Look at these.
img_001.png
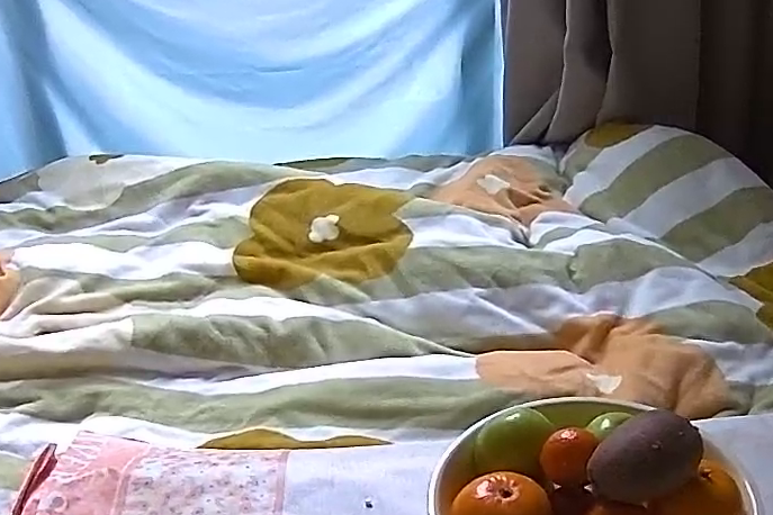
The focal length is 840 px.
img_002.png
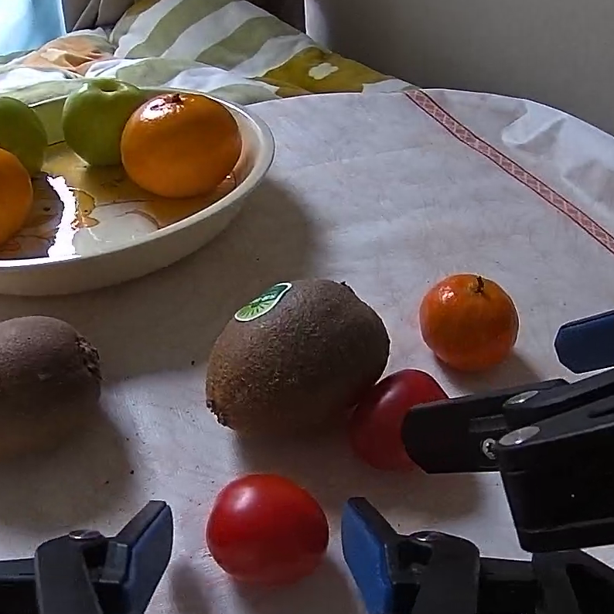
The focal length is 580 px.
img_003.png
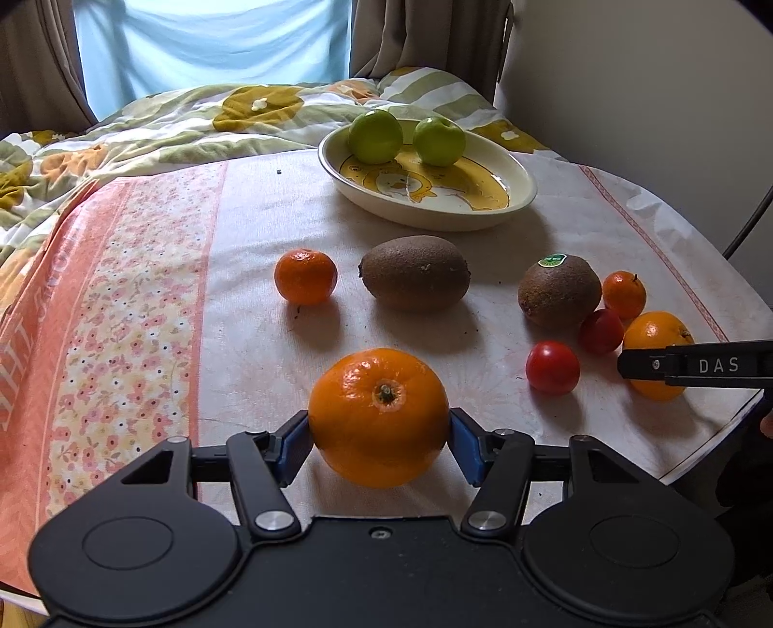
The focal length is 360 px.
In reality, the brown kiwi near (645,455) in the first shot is 0.047 metres wide.
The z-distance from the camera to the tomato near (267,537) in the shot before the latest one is 0.141 metres.
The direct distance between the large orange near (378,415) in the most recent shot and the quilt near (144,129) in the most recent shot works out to 1.143 metres.
